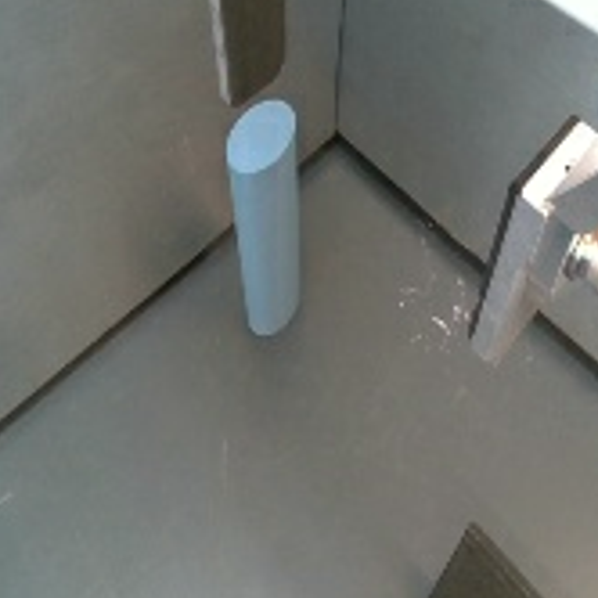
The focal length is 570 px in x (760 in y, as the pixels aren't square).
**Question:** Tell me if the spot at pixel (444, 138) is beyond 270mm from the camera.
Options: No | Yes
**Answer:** Yes

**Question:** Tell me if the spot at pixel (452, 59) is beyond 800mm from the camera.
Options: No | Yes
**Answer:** No

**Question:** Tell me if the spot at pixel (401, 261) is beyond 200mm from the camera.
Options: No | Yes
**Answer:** Yes

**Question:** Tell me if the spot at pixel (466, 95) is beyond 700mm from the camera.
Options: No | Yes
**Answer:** No

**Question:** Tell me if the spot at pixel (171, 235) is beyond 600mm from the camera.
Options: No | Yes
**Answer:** No

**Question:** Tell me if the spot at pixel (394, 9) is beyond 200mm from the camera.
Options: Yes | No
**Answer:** Yes

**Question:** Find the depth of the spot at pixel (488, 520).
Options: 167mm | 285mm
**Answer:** 285mm

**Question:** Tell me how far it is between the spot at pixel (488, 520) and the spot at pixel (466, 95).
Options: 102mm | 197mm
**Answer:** 197mm

